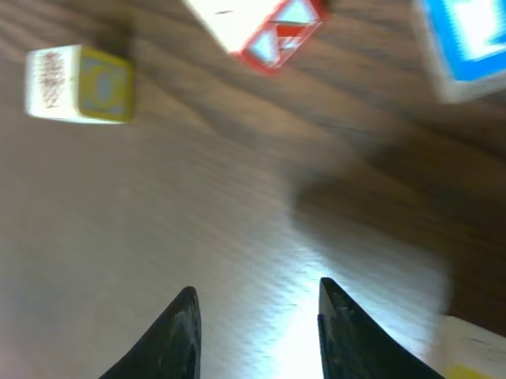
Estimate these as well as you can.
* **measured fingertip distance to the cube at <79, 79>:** 116 millimeters
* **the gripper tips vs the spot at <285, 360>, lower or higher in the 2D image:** higher
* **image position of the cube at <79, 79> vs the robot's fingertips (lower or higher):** higher
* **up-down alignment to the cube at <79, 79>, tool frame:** up: 53 millimeters
